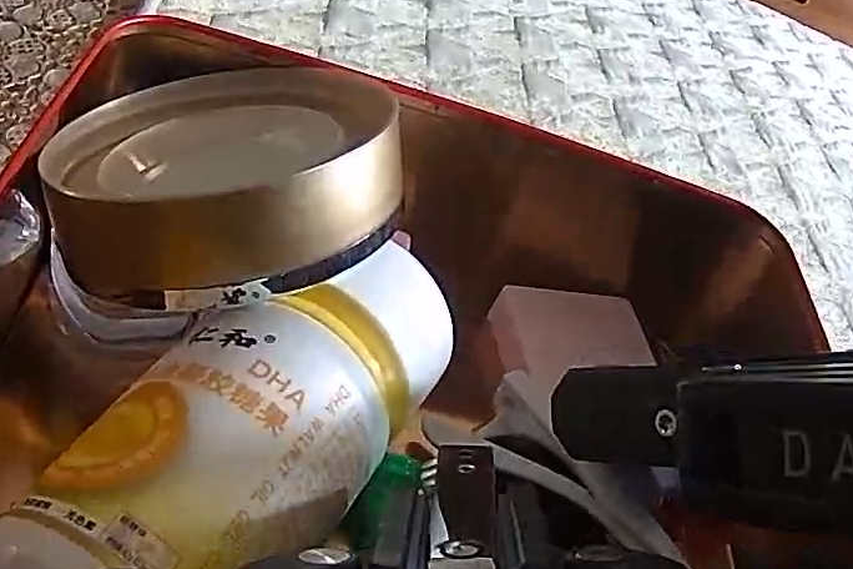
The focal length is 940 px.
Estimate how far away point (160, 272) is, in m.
0.160
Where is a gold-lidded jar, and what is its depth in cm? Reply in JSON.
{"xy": [195, 191], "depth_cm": 15.7}
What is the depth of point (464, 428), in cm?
22.5
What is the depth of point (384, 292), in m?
0.182
